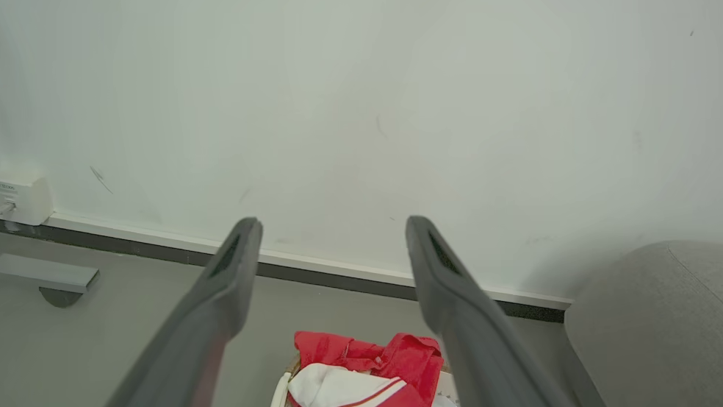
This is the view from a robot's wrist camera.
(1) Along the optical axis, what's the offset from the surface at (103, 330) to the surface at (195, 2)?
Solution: Approx. -3.3 inches
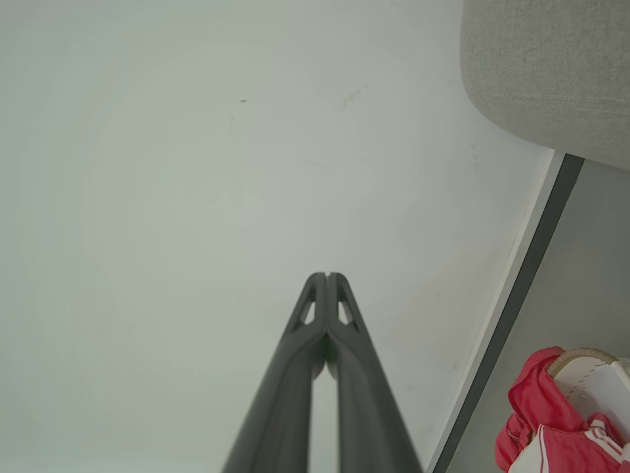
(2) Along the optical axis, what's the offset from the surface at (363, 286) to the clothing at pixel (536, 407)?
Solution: Approx. -9.0 inches
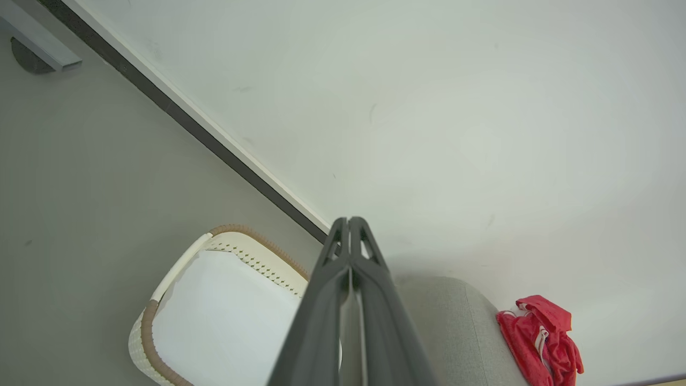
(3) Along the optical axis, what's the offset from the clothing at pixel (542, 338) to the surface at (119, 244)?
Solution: Approx. -4.5 inches
